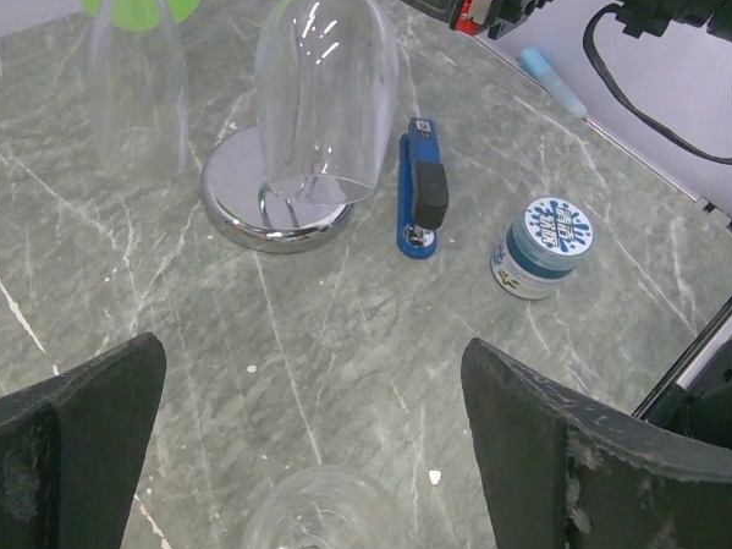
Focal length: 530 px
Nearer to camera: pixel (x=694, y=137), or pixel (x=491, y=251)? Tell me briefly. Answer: From the camera's viewpoint, the closer of pixel (x=694, y=137) and pixel (x=491, y=251) is pixel (x=491, y=251).
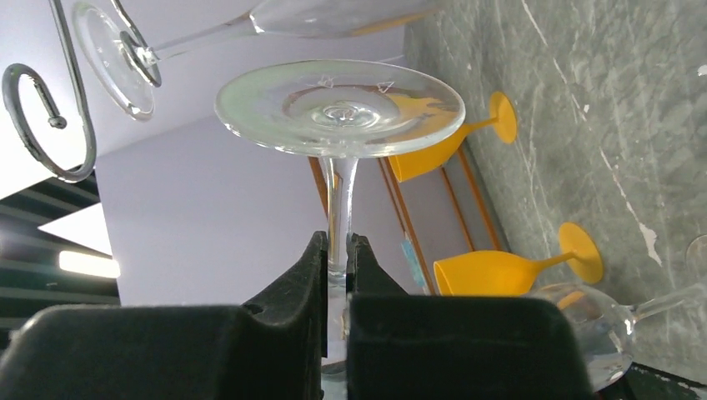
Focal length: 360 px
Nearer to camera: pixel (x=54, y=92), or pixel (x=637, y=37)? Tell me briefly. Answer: From the camera's viewpoint, the closer of pixel (x=54, y=92) and pixel (x=637, y=37) is pixel (x=637, y=37).
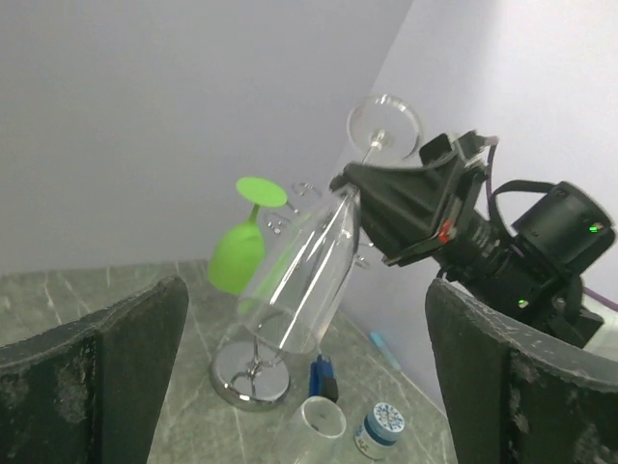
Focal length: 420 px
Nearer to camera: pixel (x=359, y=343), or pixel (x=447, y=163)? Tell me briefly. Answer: From the camera's viewpoint, the closer of pixel (x=359, y=343) and pixel (x=447, y=163) is pixel (x=447, y=163).
